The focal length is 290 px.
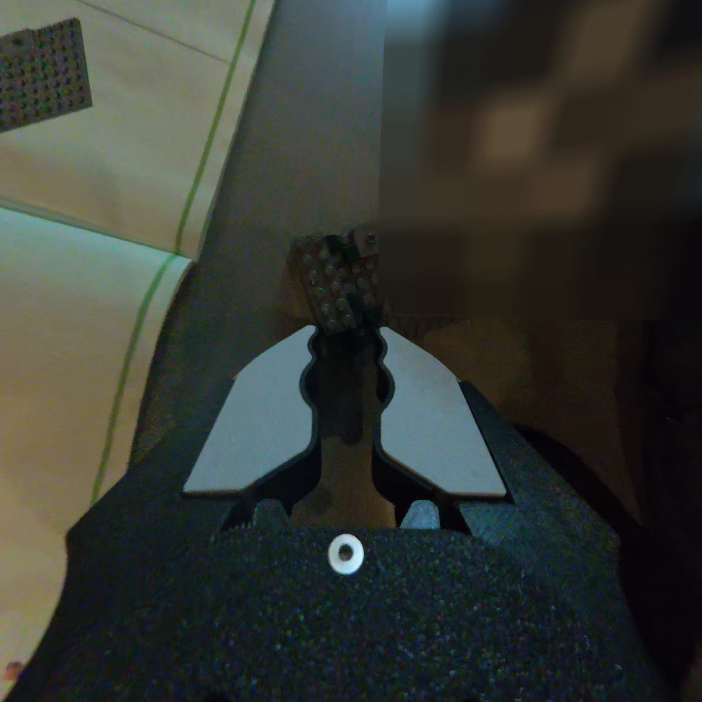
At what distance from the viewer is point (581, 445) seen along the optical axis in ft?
0.612

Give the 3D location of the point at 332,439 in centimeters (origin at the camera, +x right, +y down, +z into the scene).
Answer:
(-0.9, 4.4, 14.7)

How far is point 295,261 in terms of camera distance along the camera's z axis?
0.148m

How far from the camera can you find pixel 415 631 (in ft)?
0.135

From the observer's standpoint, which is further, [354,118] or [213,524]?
[354,118]

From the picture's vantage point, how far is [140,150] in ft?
0.433

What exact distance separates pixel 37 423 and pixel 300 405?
104mm

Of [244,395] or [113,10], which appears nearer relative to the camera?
[244,395]

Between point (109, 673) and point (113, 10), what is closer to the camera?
point (109, 673)

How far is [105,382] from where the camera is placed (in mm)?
111

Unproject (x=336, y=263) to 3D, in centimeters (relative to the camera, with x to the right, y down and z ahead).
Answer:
(-0.7, -4.4, 14.9)

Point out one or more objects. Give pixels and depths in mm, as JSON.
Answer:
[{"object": "open instruction booklet", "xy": [114, 152], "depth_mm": 129}]

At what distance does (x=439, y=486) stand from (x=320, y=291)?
104 mm

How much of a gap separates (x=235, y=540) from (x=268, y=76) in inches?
8.06

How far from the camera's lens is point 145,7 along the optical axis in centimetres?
13.8

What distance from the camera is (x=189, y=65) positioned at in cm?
14.1

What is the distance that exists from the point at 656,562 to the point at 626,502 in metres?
0.032

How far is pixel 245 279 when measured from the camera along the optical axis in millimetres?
142
